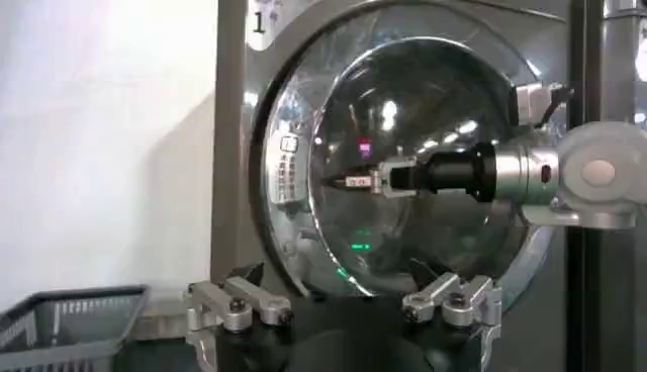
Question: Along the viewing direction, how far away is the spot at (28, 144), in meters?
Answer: About 1.038 m

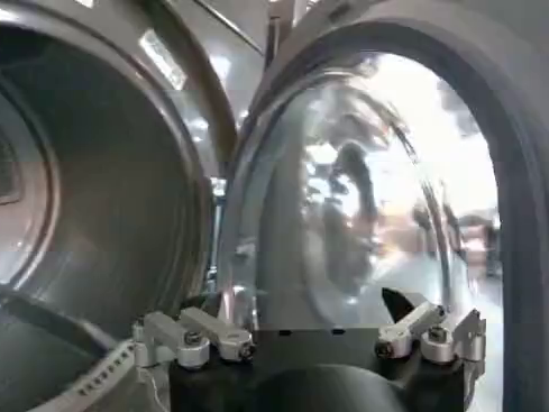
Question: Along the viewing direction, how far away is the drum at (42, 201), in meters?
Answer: About 1.040 m

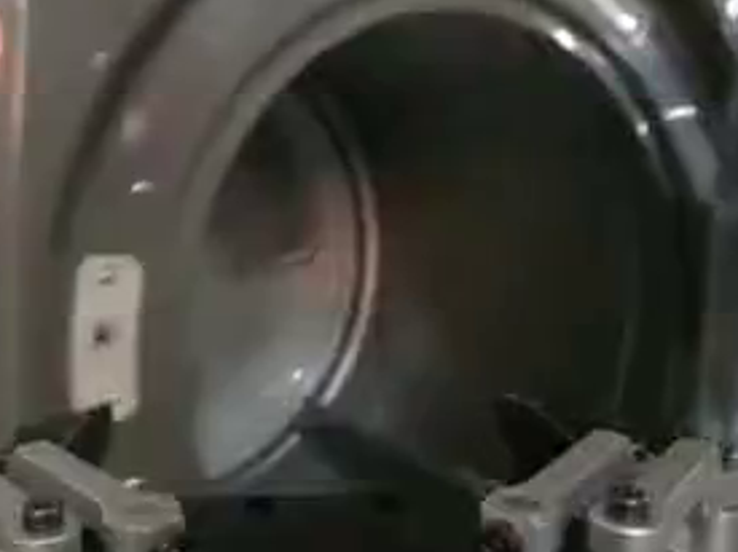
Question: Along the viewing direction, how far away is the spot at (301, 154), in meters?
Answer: About 1.323 m

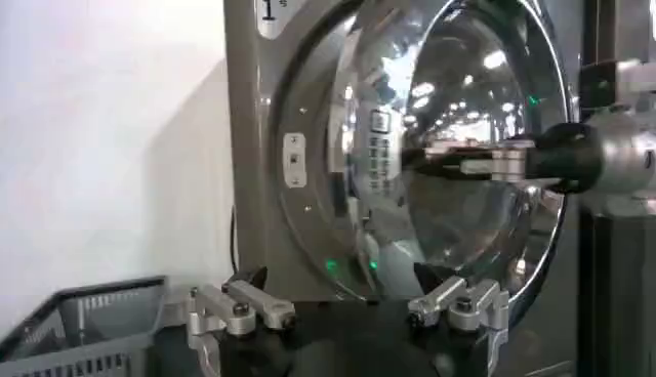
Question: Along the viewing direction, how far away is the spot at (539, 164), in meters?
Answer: About 0.325 m

